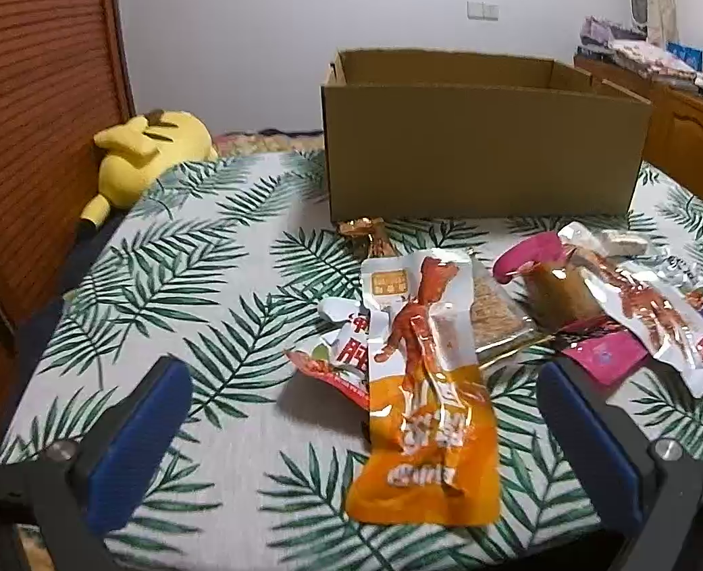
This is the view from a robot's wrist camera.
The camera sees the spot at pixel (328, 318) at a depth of 0.26 m.
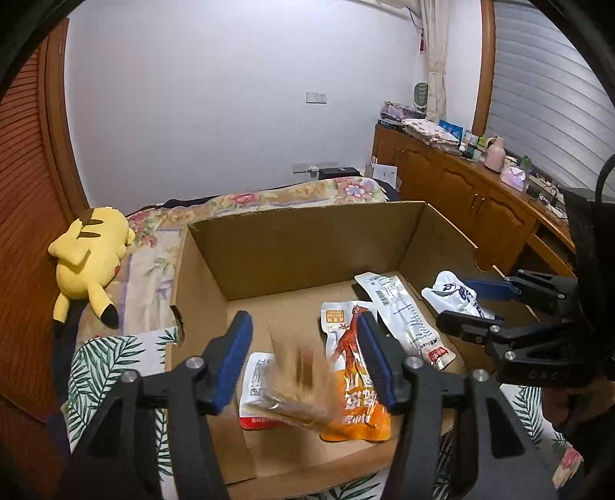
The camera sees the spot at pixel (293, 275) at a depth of 0.30 m.
